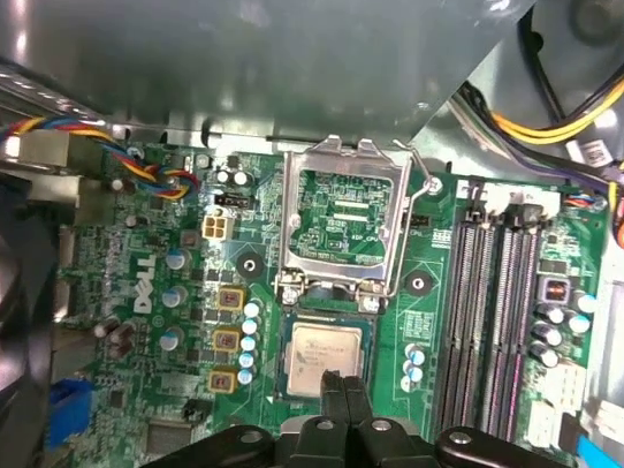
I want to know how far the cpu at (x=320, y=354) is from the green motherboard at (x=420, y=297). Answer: 5.1 centimetres
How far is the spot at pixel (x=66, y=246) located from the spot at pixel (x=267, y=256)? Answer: 8.8 centimetres
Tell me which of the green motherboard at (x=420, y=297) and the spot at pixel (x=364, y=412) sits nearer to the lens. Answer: the spot at pixel (x=364, y=412)
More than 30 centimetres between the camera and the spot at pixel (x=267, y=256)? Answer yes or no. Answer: no
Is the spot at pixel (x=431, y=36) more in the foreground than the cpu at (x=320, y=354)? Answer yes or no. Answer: yes
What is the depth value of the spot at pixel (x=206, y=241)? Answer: 20.4 centimetres
